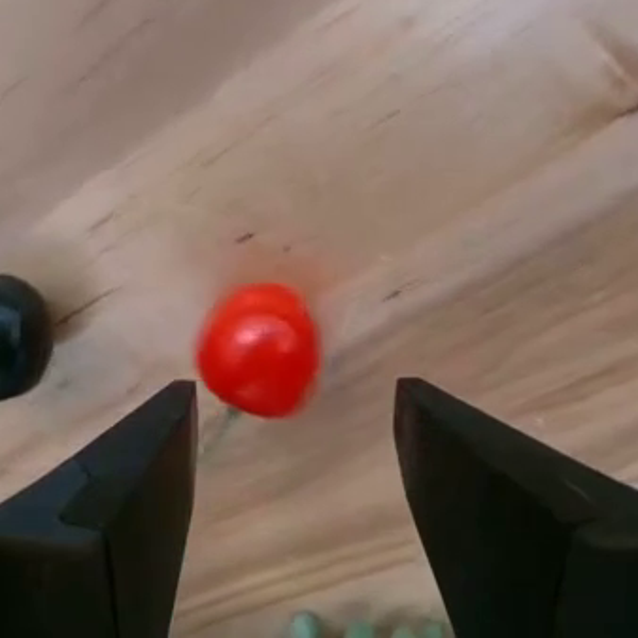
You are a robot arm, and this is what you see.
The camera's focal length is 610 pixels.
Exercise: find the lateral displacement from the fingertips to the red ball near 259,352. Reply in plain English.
My estimate is 0.008 metres left.

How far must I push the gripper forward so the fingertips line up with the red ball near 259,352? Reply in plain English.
Approximately 0.009 metres.

